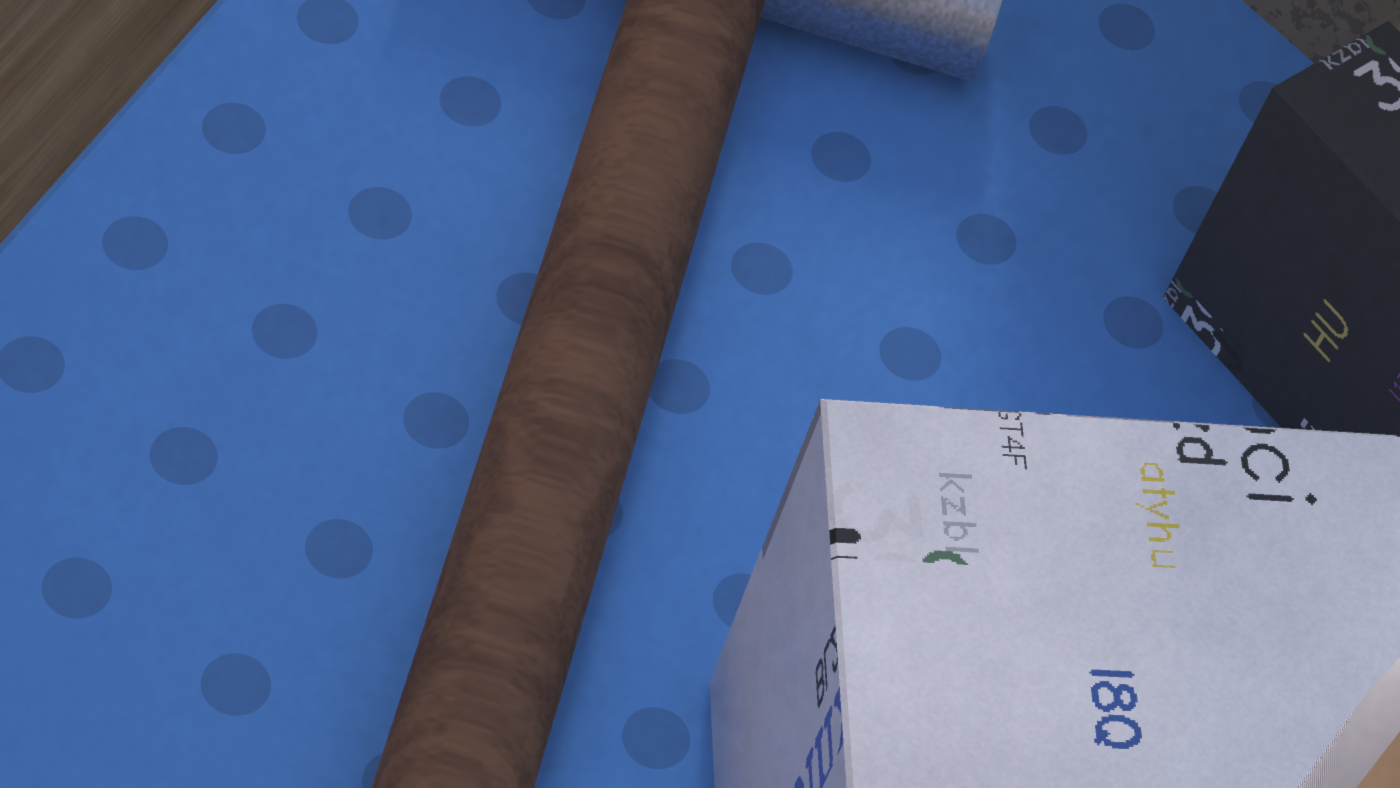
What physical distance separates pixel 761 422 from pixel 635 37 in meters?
0.075

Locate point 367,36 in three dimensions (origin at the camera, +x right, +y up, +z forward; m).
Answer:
(-0.062, 0.067, 0.654)

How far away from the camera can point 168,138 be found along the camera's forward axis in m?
0.633

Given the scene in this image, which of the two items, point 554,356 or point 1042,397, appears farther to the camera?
point 1042,397

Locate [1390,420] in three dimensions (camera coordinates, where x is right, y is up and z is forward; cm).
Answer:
(12.2, -0.5, 61.6)

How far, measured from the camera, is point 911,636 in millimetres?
497

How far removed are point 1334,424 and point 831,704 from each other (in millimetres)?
168

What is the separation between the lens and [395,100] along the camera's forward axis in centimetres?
64.7

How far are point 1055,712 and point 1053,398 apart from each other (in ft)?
0.494

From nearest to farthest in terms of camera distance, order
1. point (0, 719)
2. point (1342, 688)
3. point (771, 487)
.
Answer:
point (1342, 688) → point (0, 719) → point (771, 487)

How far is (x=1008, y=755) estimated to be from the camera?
49.0 centimetres

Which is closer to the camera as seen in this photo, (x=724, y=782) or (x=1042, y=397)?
(x=724, y=782)

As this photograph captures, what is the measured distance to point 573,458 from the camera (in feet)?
1.912

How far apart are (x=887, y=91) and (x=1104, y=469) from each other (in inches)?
6.60

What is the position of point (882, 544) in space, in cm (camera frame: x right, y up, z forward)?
(2.6, -2.2, 50.5)

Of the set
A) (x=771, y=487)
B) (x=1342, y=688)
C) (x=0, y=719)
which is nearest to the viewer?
(x=1342, y=688)

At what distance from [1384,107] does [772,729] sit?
0.526 ft

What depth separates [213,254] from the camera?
0.622 meters

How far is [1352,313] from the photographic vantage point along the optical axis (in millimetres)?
610

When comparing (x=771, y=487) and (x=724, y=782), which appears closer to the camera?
(x=724, y=782)

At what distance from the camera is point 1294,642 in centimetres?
50.8

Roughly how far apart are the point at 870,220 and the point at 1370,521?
0.511 ft

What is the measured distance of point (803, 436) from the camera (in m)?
0.624
